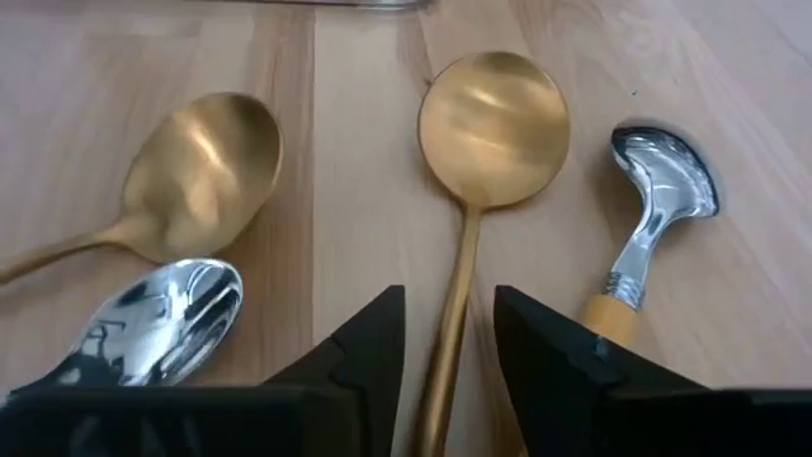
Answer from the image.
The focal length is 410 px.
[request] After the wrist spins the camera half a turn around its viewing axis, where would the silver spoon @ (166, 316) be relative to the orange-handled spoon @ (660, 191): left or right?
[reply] right
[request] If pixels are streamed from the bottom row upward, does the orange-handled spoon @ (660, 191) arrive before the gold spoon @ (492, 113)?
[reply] yes
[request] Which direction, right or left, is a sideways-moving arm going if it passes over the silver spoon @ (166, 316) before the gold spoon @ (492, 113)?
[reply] right
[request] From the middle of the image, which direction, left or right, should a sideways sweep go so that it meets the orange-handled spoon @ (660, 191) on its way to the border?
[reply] right
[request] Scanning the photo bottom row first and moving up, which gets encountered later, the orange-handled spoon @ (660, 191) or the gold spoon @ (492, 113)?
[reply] the gold spoon
